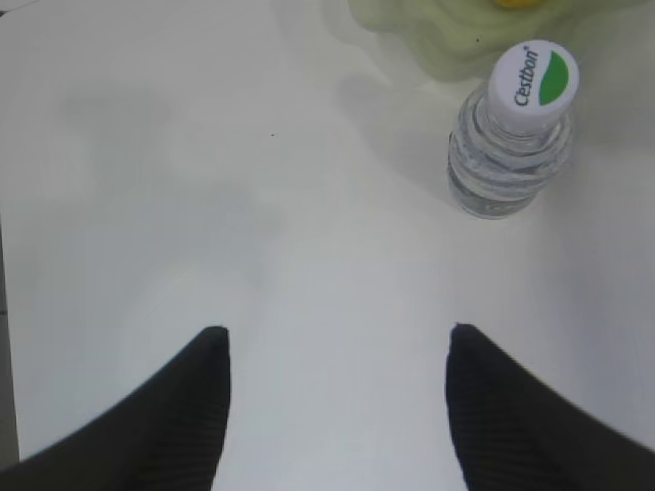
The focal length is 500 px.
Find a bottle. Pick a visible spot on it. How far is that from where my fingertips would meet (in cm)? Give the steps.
Where the fingertips would meet: pixel (337, 361), depth ≈ 12.0 cm
Bottle: pixel (513, 133), depth ≈ 20.8 cm
Forward = object depth - fingertip depth = 20.8 - 12.0 = 8.8 cm
Right of the fingertips ≈ 7.4 cm
Down from the fingertips ≈ -7.1 cm
Distance = √(forward² + right² + down²) = √(8.8² + 7.4² + (-7.1)²) = 13.5 cm
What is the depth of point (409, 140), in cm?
38.1
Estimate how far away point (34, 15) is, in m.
0.48
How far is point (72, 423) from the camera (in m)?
0.42
